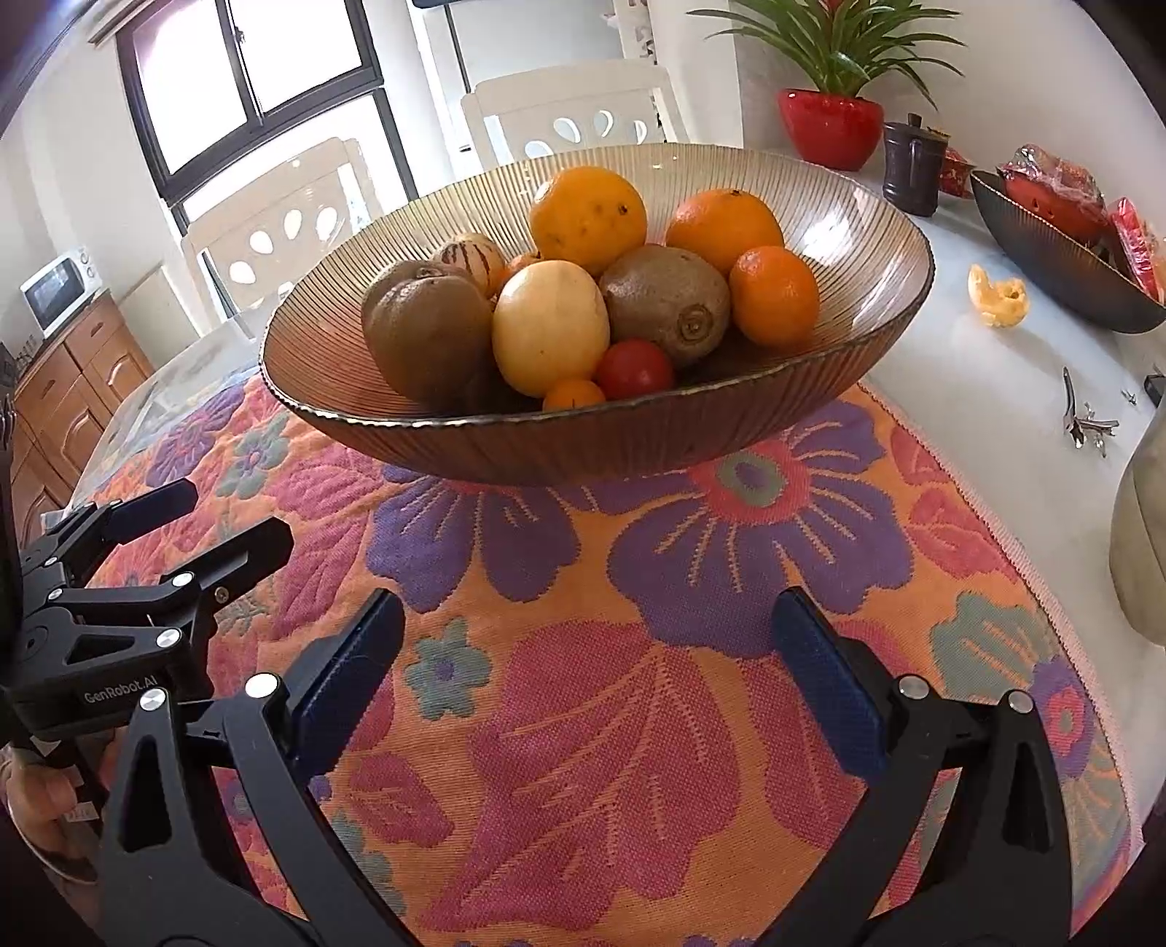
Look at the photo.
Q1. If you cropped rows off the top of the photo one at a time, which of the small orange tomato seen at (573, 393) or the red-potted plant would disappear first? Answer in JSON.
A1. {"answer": "the red-potted plant"}

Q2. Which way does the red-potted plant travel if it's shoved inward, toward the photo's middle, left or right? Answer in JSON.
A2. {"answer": "left"}

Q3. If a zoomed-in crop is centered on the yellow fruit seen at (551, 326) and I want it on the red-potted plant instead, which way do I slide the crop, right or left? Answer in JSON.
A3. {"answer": "right"}

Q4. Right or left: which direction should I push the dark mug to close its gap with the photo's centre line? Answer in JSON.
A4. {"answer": "left"}

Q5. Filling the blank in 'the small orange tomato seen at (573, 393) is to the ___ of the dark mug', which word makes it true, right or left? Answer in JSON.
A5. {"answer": "left"}

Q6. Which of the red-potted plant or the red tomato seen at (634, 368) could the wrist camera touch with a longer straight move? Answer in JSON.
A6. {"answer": "the red-potted plant"}

